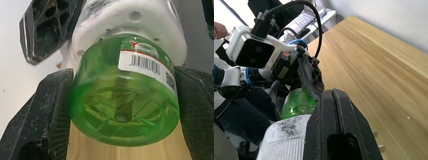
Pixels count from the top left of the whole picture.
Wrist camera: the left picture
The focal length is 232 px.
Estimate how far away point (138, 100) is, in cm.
8.2
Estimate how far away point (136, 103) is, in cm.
8.3
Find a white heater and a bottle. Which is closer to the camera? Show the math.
White heater: at (134, 16), depth ≈ 10.2 cm
Bottle: at (123, 94), depth ≈ 8.1 cm
Compare the depths: 8.1 < 10.2
Closer: bottle
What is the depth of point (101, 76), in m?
0.080
